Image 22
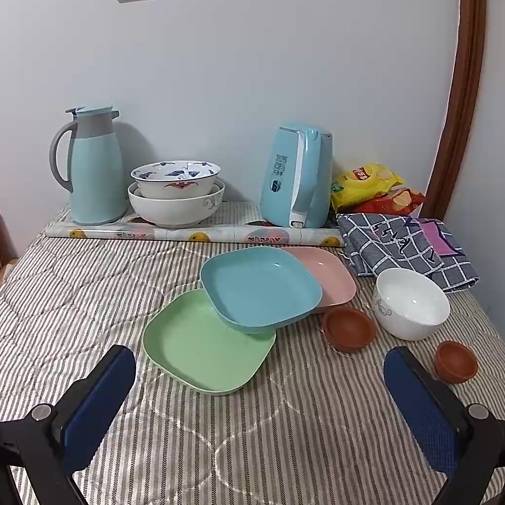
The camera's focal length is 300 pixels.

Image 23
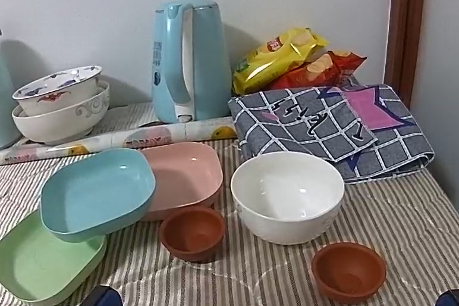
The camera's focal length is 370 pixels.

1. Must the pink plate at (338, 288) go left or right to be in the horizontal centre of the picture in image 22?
left
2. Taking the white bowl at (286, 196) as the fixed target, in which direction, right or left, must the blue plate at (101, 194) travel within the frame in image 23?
right
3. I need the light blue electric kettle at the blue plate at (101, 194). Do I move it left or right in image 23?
left
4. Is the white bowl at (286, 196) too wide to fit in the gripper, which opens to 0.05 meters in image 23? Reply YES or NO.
YES
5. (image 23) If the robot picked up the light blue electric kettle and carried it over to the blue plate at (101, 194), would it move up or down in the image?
down
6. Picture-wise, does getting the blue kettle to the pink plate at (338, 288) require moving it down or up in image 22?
down
